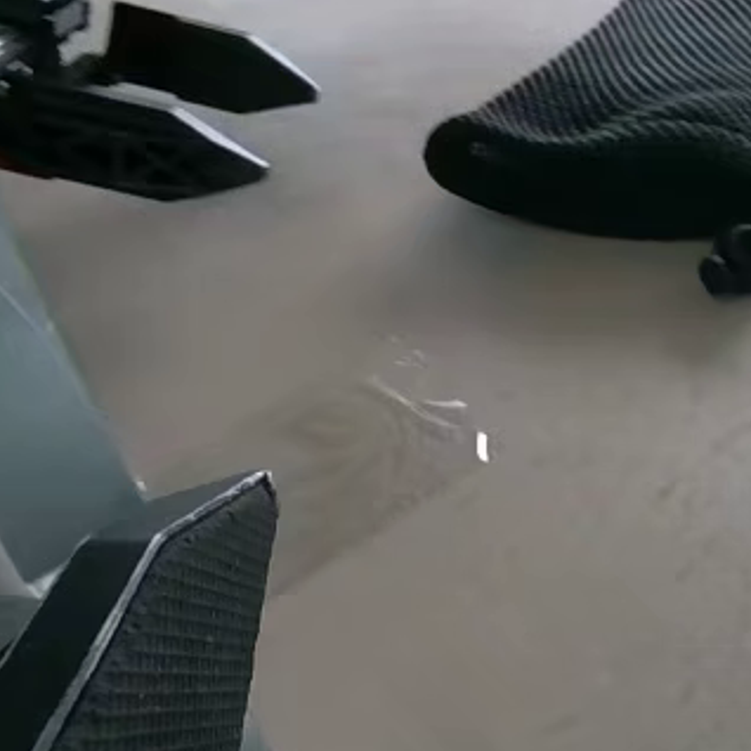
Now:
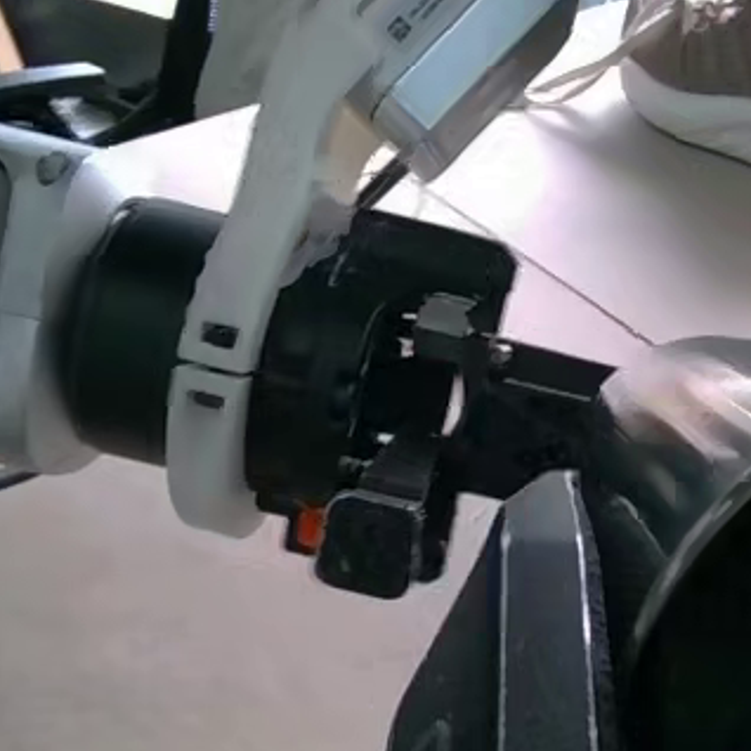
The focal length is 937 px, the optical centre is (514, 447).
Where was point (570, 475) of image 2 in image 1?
on the gripper
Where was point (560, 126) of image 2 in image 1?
out of view
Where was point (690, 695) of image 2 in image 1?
on the gripper
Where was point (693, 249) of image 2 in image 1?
out of view
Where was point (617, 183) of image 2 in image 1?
out of view
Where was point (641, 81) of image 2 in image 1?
out of view
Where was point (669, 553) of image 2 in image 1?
on the gripper
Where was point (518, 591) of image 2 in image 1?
on the gripper
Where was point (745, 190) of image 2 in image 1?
out of view
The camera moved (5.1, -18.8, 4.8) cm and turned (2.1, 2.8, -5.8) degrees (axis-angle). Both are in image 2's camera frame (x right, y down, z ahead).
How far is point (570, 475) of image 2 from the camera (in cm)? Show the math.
Match in image 1: it moves with the camera, so can't triangulate
Depth by eye ≈ 8.8 cm
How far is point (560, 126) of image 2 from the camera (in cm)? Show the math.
Match in image 1: out of view, so can't triangulate
Depth by eye ≈ 58.5 cm
